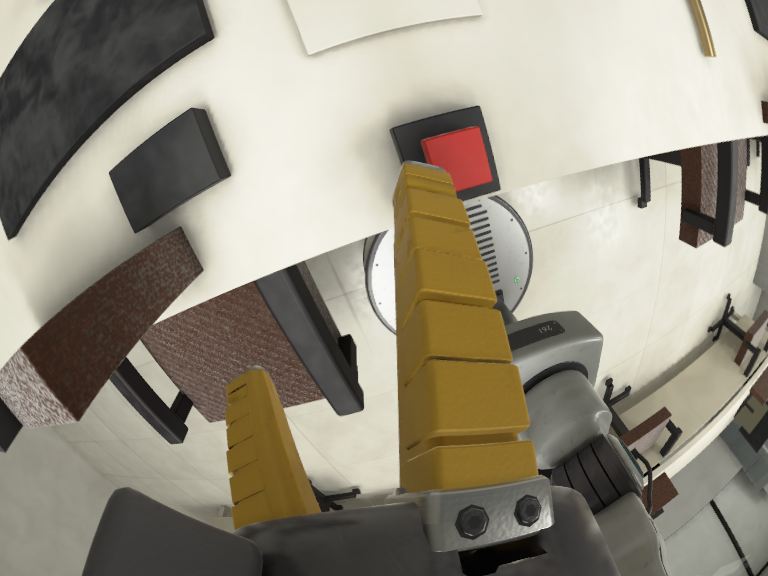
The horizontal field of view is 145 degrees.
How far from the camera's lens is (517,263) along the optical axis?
0.93 metres

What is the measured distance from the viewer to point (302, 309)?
446 millimetres

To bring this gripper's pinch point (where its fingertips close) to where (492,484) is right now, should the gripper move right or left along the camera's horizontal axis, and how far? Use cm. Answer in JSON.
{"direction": "right", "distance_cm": 1.7}

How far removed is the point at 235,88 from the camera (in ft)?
0.74

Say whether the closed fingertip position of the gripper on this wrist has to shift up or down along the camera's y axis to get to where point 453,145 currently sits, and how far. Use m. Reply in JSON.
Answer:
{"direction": "up", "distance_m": 0.140}

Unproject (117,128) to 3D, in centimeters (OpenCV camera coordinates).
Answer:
(-30.7, -18.4, 21.7)

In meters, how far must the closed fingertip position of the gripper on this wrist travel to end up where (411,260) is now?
0.08

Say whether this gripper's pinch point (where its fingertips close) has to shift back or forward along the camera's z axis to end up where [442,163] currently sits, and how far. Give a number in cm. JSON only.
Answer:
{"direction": "forward", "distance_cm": 9.1}

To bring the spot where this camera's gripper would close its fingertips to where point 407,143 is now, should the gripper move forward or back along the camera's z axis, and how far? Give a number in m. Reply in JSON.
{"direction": "forward", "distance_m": 0.106}

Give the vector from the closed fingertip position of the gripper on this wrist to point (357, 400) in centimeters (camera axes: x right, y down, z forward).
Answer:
(-4.8, 19.1, 40.8)

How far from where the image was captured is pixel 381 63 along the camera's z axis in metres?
0.23

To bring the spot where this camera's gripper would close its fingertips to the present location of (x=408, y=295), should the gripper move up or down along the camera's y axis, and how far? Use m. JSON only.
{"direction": "up", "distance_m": 0.022}

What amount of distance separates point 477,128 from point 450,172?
4.5 centimetres

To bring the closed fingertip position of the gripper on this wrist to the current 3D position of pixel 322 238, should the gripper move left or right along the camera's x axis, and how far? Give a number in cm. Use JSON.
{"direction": "left", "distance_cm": 6.2}

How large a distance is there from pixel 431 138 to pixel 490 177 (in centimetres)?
6.2

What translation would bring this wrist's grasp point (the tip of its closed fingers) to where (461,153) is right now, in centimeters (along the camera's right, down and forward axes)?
(6.6, -13.4, 8.8)

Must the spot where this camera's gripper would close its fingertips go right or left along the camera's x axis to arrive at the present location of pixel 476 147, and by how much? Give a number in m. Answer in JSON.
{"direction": "right", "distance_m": 0.079}

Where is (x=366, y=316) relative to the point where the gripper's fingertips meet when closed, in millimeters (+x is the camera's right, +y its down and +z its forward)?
(-71, 96, 1120)

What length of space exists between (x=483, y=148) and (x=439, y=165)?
42mm

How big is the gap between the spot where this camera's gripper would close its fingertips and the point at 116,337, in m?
0.20
